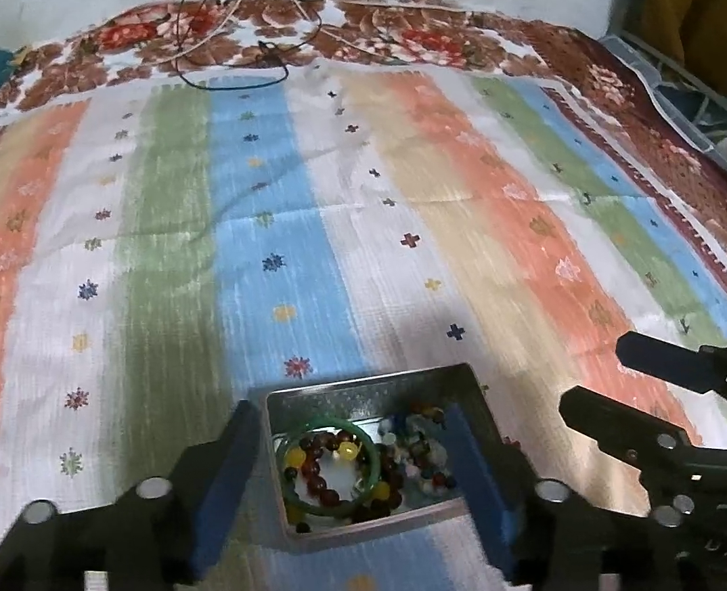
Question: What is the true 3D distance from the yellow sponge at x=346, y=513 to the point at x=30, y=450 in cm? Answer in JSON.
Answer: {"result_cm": null}

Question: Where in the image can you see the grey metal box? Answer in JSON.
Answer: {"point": [366, 386]}

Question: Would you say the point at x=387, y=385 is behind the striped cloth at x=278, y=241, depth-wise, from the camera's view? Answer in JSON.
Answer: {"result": false}

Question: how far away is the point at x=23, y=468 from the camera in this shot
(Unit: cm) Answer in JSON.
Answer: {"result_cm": 21.9}

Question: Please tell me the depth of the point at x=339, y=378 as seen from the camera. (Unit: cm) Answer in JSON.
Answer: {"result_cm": 32.5}

